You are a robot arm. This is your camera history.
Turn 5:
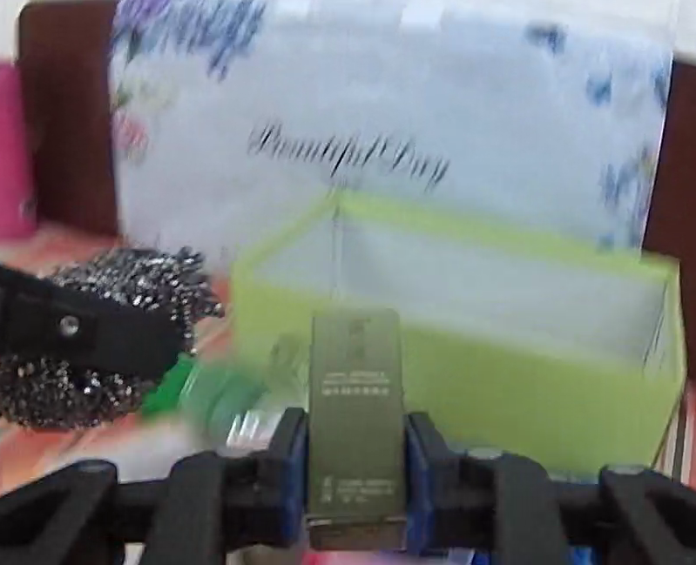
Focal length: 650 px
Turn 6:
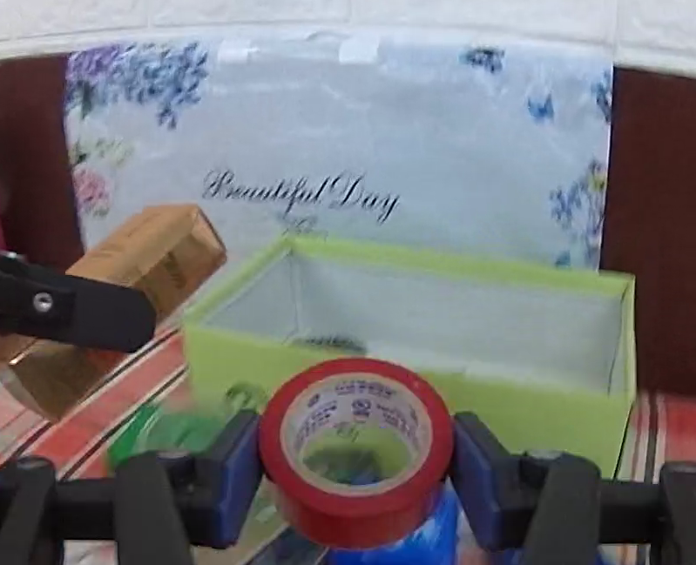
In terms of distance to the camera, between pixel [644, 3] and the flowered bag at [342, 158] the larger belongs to the flowered bag at [342, 158].
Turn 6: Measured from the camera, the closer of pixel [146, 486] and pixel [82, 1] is pixel [146, 486].
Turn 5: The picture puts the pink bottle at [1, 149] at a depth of 59.2 centimetres.
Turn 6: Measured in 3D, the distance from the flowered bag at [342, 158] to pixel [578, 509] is 43.1 centimetres.
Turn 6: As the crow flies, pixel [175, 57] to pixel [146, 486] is 49.2 centimetres.
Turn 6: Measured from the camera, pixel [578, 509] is 7.9 centimetres away.
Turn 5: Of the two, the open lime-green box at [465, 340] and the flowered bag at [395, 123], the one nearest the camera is the open lime-green box.
